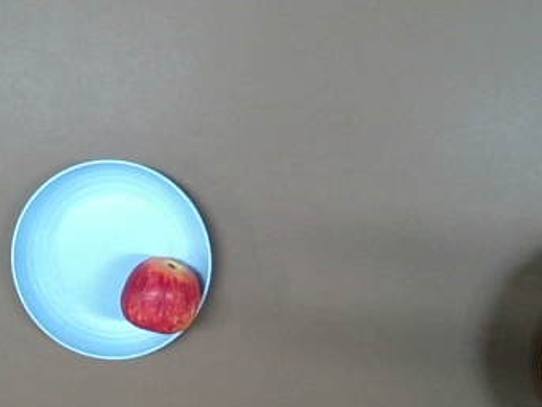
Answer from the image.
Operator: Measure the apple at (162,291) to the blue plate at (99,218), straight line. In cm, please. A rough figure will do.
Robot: About 11 cm, straight-line.
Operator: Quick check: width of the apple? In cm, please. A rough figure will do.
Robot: Approximately 7 cm.
